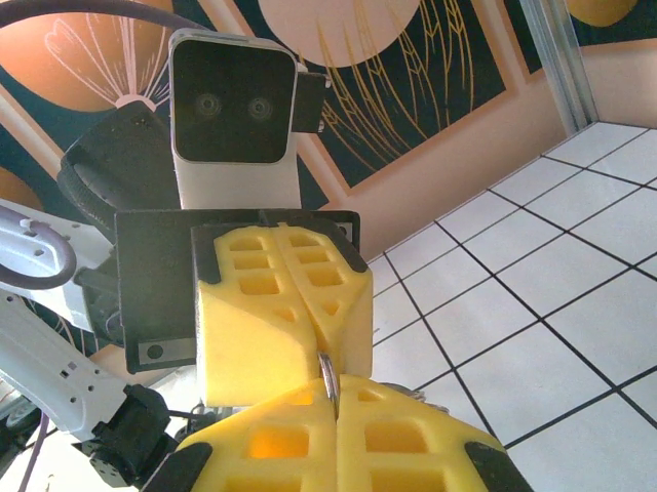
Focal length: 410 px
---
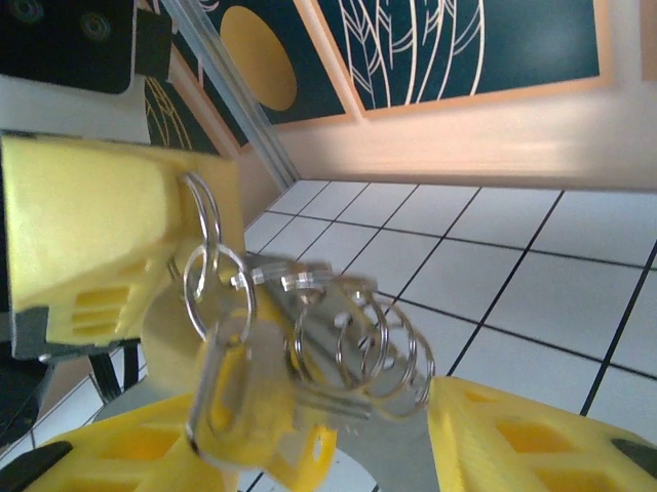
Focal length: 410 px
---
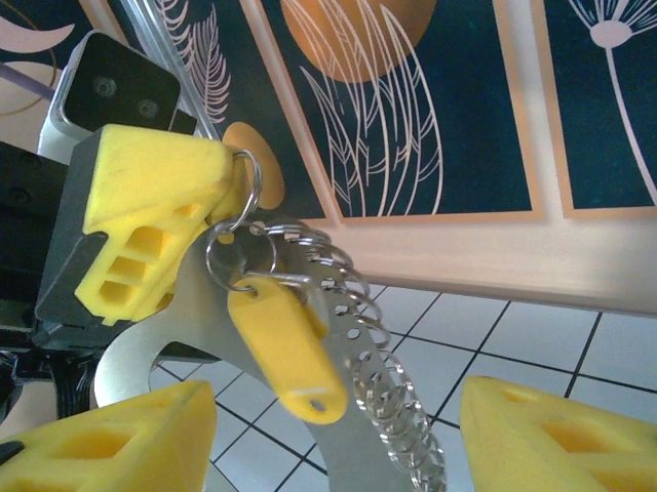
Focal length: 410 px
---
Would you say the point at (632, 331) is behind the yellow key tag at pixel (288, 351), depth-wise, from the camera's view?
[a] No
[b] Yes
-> b
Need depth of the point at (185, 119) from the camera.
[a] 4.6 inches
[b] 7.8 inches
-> b
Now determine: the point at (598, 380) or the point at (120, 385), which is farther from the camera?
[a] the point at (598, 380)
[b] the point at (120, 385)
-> a
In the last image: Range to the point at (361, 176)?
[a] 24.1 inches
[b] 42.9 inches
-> a
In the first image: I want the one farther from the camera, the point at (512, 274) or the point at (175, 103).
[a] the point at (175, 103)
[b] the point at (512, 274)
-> b
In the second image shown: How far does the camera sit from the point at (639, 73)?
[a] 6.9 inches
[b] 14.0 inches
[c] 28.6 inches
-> b
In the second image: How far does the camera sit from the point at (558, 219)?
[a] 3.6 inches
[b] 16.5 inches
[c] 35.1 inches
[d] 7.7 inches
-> b
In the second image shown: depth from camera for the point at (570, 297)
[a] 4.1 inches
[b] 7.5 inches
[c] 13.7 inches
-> c
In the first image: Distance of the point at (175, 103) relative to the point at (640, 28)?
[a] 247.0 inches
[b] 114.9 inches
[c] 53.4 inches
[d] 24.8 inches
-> d
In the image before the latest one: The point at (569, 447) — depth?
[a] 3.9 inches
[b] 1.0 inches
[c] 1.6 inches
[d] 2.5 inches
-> d
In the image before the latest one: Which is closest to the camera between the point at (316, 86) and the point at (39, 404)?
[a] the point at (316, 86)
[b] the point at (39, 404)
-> b
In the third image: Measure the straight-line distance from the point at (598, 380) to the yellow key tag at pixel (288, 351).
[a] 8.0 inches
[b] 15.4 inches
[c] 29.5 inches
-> b
